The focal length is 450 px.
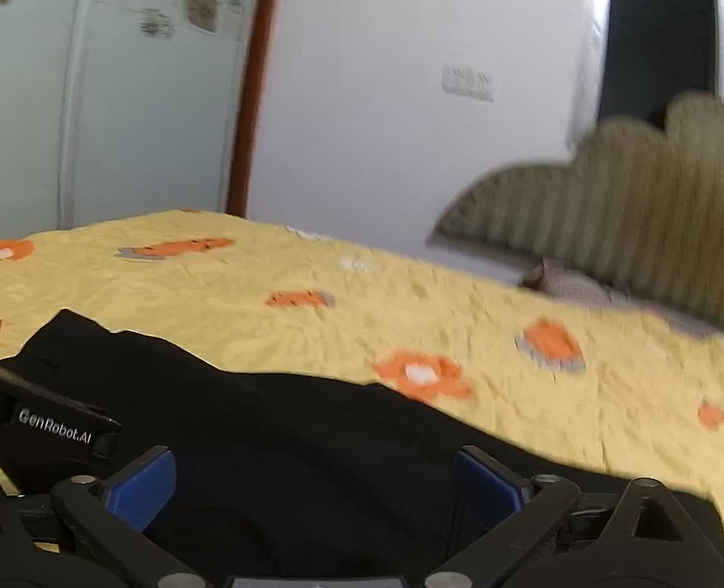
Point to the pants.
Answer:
(261,425)

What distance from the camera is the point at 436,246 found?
1.57 m

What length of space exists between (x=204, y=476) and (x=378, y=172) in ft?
4.75

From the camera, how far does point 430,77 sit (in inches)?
56.48

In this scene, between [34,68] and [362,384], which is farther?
[34,68]

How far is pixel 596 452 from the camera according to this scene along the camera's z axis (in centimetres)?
35.6

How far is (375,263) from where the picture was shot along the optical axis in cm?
83.7

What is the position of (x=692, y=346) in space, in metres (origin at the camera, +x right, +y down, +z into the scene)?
(0.767, 0.093, 0.814)

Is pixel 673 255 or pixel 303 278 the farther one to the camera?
pixel 673 255

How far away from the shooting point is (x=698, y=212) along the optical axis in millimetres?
1208

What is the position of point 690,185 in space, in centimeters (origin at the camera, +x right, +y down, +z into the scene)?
(113.5, -40.5, 119.9)

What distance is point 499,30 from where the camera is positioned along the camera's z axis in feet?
4.36

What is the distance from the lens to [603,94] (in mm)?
1326

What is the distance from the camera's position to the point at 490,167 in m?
1.46

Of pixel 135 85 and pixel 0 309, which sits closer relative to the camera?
pixel 0 309

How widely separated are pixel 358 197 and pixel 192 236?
2.989 ft

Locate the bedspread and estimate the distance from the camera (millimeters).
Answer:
[504, 327], 628 millimeters

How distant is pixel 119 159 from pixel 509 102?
1259 millimetres

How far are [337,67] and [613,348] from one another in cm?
135.4
